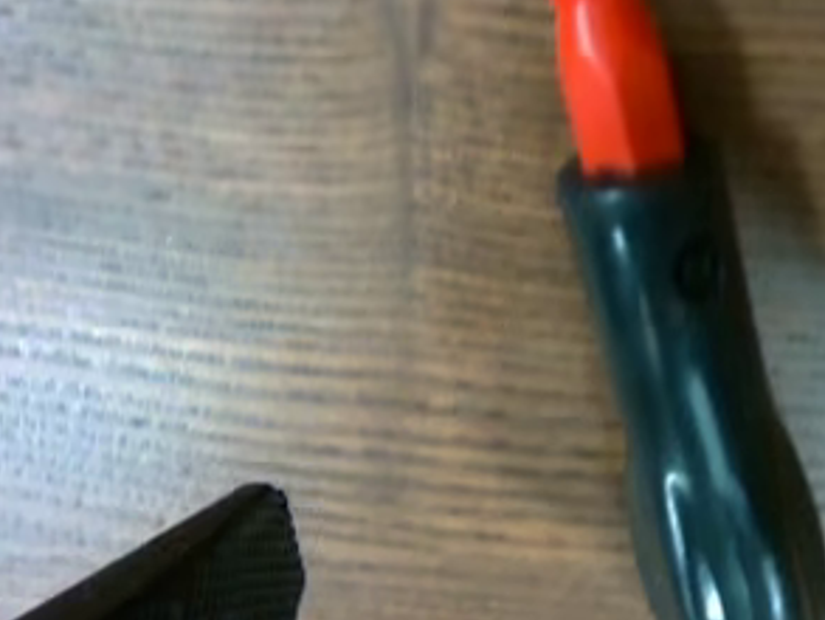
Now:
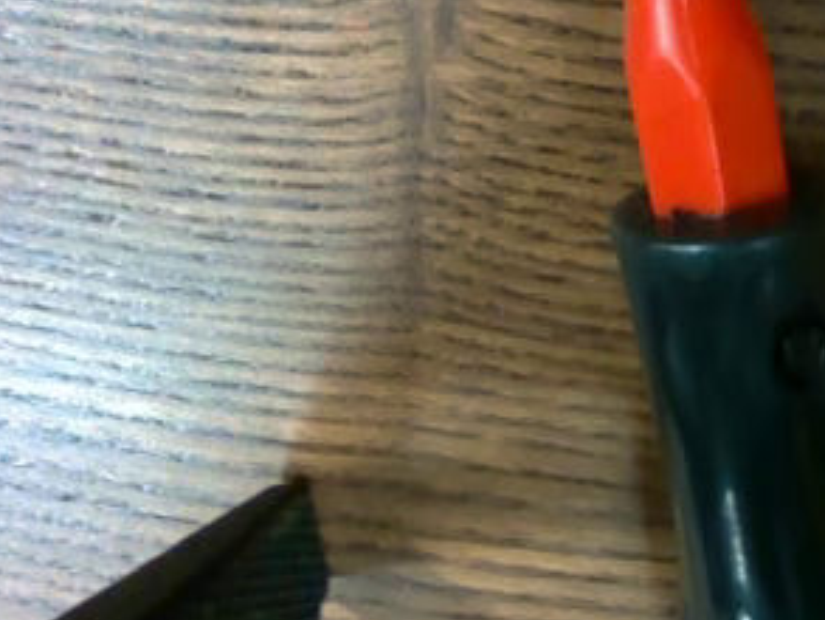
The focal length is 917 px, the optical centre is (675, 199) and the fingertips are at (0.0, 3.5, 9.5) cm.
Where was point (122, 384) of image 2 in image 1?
[180, 328]
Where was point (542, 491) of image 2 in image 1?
[517, 403]
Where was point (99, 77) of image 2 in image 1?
[160, 84]
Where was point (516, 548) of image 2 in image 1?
[499, 451]
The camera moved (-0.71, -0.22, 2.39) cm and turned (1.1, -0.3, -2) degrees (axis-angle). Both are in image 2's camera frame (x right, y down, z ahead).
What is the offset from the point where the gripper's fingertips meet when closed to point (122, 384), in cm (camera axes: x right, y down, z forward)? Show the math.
In image 1: (180, 328)
Lens distortion: small
Without the rotation = (180, 328) rotated by (-1.1, 0.3, 2) degrees = (180, 328)
Shift in x = 180 - 122 = 58 px
Pixels from centre = 180 - 675 = -495 px
Depth = (focal length × move right - pixels from centre × move ahead) / shift = (917 × (-0.71) - (-495) × 2.39) / 58 = (-651.07 - (-1183.05)) / 58 = 531.98 / 58 = 9.2 cm
Right of the camera = (x - centre x) × depth / focal length = (122 - 675) × 9.2 / 917 = -5.5 cm
Down from the camera = (y - centre y) × depth / focal length = (384 - 199) × 9.2 / 917 = 1.9 cm
Offset = (right, down, depth) - fingertips = (-5.5, 1.9, 9.2) - (0.0, 3.5, 9.5) = (-5.5, -1.6, -0.3) cm
Is that point where the fingertips would close? no
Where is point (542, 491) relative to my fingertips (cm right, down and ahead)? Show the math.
In image 1: (517, 403)
Lens distortion: small
Without the rotation = (517, 403) rotated by (-1.1, 0.3, 2) degrees = (514, 416)
Shift in y = 416 - 491 = -75 px
Pixels from centre = 416 - 199 = 217 px
Depth = (focal length × move down - pixels from centre × move ahead) / shift = (917 × (-0.22) - 217 × 2.39) / (-75) = (-201.74 - 518.63) / (-75) = -720.37 / (-75) = 9.6 cm
Right of the camera = (x - centre x) × depth / focal length = (542 - 675) × 9.6 / 917 = -1.4 cm
Down from the camera = (y - centre y) × depth / focal length = (491 - 199) × 9.6 / 917 = 3.1 cm
Offset = (right, down, depth) - fingertips = (-1.4, 3.1, 9.6) - (0.0, 3.5, 9.5) = (-1.4, -0.4, 0.1) cm
Is that point where the fingertips would close? yes
